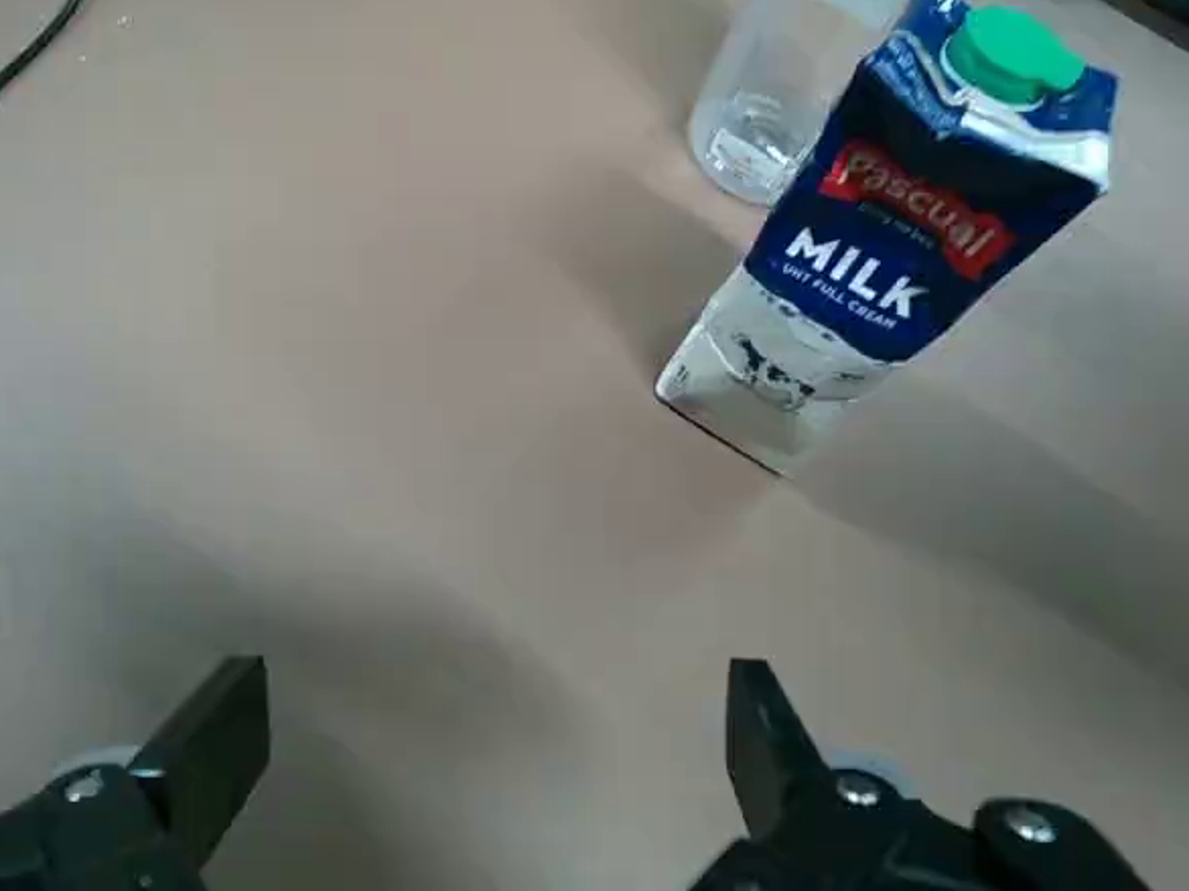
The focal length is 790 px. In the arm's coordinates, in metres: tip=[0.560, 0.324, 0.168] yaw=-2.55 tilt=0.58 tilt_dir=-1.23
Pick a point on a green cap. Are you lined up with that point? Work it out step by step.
Green cap: at (1007, 53)
Spot straight below the gripper: (461, 724)
Error right in the picture: about 0.137 m
Error up in the picture: about 0.167 m
Picture right, in the arm's axes = (cos(yaw), sin(yaw)) = (cos(-2.55), sin(-2.55)) = (-0.830, -0.558)
Picture up, in the arm's axes = (-sin(yaw), cos(yaw)) = (0.558, -0.830)
Move = error right * picture right + error up * picture up = 0.137 * (-0.830, -0.558) + 0.167 * (0.558, -0.830) = (-0.021, -0.215) m
New position = tip + move = (0.560, 0.324) + (-0.021, -0.215) = (0.539, 0.109) m
Length of the move = sqrt((-0.021)^2 + (-0.215)^2) = 0.216 m
Lined up (within 0.02 m)? 0.216 >= 0.02, so no
